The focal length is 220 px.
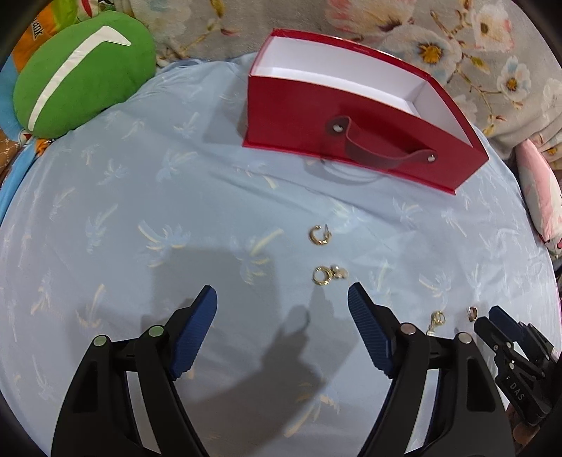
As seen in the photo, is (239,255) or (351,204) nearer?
(239,255)

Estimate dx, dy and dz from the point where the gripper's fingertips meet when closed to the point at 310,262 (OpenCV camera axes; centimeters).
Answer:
(2.4, -0.8, 4.0)

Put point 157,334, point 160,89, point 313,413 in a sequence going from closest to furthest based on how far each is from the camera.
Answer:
point 157,334 < point 313,413 < point 160,89

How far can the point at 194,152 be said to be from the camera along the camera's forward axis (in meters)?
0.219

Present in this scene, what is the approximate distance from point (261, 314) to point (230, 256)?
0.168 feet

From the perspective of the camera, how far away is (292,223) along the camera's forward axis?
18.7 centimetres

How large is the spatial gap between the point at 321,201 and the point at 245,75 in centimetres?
29.4

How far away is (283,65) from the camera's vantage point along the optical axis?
13.06 inches

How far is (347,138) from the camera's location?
18.1 cm

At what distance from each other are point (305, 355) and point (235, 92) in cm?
36.3

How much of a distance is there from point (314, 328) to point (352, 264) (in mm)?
63

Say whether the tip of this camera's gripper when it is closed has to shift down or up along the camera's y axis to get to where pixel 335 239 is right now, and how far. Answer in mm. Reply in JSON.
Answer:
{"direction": "up", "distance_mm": 25}

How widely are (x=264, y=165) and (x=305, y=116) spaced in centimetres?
6.7

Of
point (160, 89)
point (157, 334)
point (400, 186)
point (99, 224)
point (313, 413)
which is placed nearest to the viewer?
point (157, 334)

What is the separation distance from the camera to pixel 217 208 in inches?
7.31

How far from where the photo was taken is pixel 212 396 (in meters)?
0.107

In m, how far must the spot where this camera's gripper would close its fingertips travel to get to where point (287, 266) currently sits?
0.036

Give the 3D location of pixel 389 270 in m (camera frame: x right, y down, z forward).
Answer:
(0.098, 0.038, 0.175)

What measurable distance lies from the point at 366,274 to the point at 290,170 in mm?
129

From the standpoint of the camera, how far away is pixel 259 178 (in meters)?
0.205

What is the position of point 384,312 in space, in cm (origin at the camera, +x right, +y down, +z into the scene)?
(4.6, 3.7, 8.3)

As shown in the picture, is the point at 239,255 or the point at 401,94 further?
the point at 401,94

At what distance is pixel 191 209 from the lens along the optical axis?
7.14 inches

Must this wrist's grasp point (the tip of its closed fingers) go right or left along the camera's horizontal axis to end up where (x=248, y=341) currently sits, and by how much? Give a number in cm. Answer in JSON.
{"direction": "left", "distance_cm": 2.2}

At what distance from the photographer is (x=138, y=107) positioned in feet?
0.877

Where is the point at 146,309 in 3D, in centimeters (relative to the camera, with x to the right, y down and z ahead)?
(-10.0, 6.0, 13.1)

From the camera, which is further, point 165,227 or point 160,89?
point 160,89
